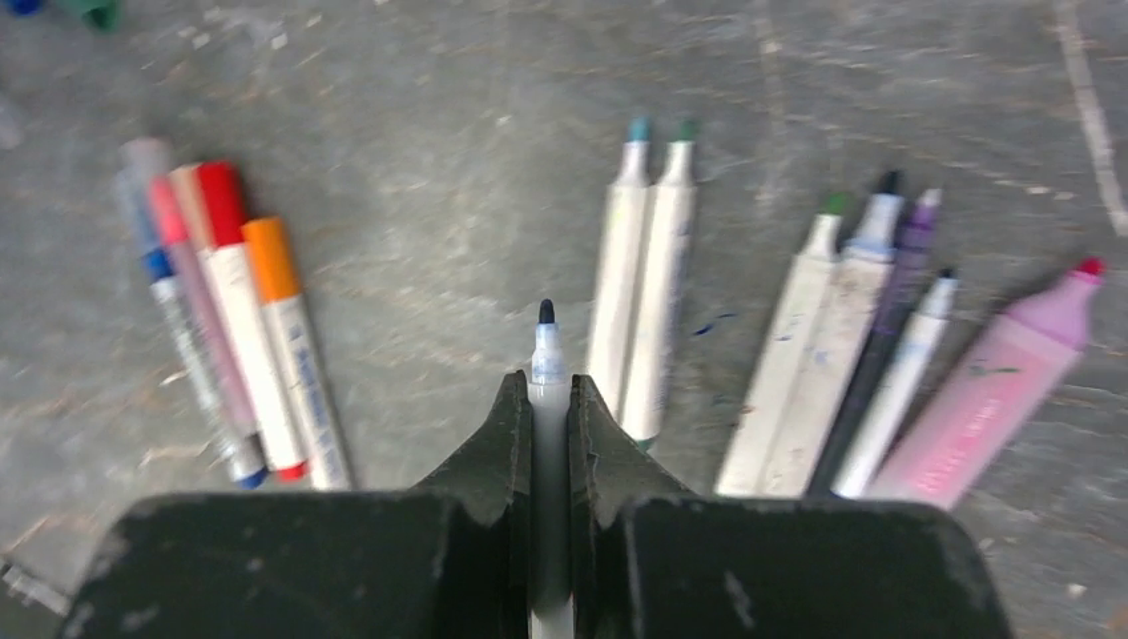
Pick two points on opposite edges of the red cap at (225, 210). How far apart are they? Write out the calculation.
Real span ≈ 3.0 cm
Opposite edges: (214, 163), (234, 244)
Span in the image = √((234 − 214)² + (244 − 163)²) = 83 px
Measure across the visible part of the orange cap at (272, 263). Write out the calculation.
Real span ≈ 3.0 cm
Opposite edges: (260, 218), (282, 298)
Span in the image = √((282 − 260)² + (298 − 218)²) = 83 px
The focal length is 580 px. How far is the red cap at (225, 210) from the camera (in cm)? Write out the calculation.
Depth = focal length × real span ÷ span in the image = 580 × 3.0 ÷ 83 = 21.0 cm
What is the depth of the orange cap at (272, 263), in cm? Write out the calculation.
Depth = focal length × real span ÷ span in the image = 580 × 3.0 ÷ 83 = 21.0 cm
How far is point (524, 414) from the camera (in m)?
0.112
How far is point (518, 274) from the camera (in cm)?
20.5
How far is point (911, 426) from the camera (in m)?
0.191
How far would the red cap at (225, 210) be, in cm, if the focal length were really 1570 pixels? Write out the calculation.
Depth = focal length × real span ÷ span in the image = 1570 × 3.0 ÷ 83 = 56.7 cm
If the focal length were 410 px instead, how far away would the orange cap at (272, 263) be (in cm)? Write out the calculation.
Depth = focal length × real span ÷ span in the image = 410 × 3.0 ÷ 83 = 14.8 cm
